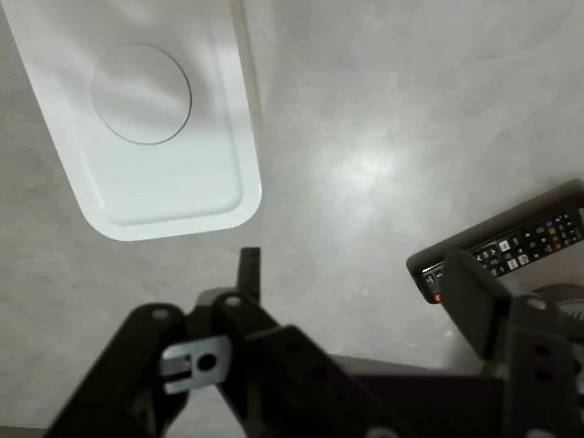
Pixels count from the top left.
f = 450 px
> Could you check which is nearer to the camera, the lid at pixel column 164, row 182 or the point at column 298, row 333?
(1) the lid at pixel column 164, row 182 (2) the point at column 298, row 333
2
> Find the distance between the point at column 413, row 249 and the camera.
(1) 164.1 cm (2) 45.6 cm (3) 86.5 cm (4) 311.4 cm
2
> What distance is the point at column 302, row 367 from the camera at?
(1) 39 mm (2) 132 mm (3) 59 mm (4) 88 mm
4
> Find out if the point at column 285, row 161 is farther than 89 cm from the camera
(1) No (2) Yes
1
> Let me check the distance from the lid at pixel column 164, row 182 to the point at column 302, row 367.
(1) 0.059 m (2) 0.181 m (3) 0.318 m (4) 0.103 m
2
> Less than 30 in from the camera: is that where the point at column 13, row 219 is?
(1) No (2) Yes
2
